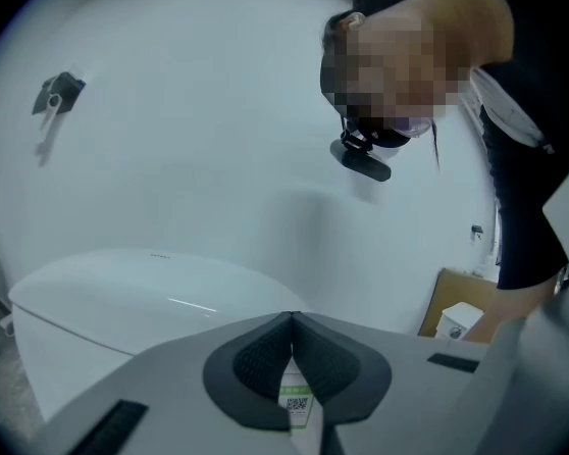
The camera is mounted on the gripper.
Compute the depth of pixel column 200, row 172 in camera coordinates. Answer in inches. Digits only. -> 13.4
Is pixel column 288, row 216 further back in the scene than pixel column 419, row 310? Reply YES or NO. -> NO
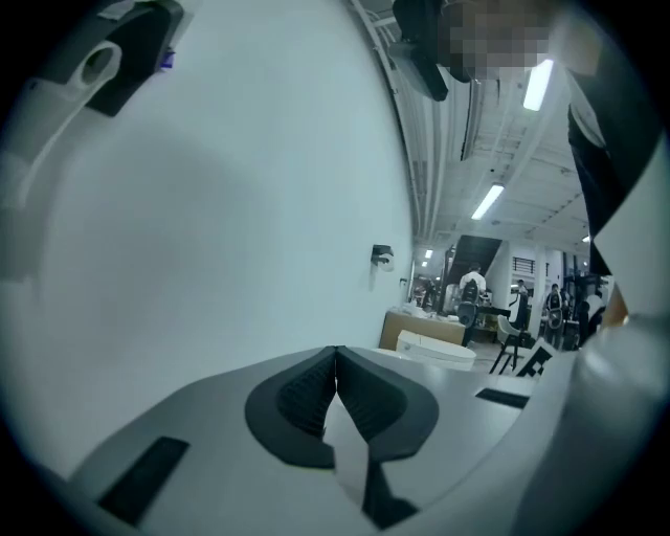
Compute the depth of pixel column 442, row 219 in camera coordinates. Answer in inches. Digits only. -> 132.8
Is pixel column 349, row 236 further back in the scene than pixel column 455, row 270? Reply YES or NO. -> NO
